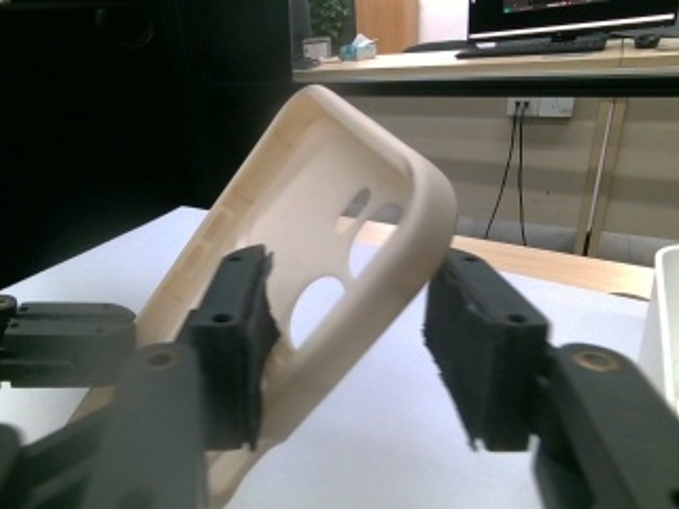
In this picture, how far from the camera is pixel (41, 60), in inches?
46.4 inches, roughly.
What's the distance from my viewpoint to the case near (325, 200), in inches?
Somewhere near 5.4 inches.
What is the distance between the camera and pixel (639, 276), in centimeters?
Maybe 44.5 centimeters.
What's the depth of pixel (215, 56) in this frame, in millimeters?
Roughly 1421 millimeters.
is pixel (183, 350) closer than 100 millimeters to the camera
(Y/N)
Y
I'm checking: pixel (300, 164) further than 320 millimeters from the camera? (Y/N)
N
